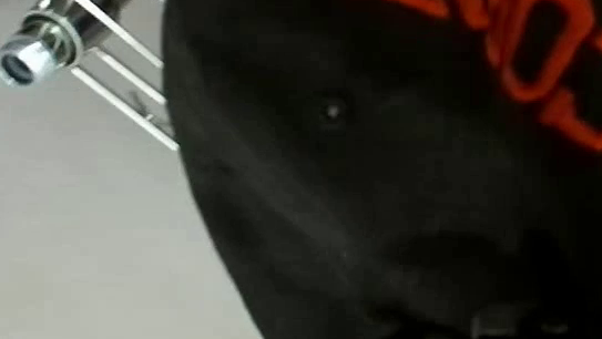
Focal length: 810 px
<question>Check which of the surface at (389, 80) and the surface at (226, 284) is farther from the camera.</question>
<answer>the surface at (226, 284)</answer>
<question>Which is closest to the camera between the surface at (92, 306) and the surface at (432, 189)?</question>
<answer>the surface at (432, 189)</answer>
<question>Tell me how far into the scene the surface at (130, 150) sits, measured from the camera. No need to be exact.</question>
<answer>about 0.80 m</answer>
<question>Report the depth value at the surface at (444, 114). No need to be exact.</question>
<answer>about 0.16 m</answer>
<question>what depth is the surface at (171, 265) at
No need to be exact.</question>
<answer>about 0.75 m</answer>
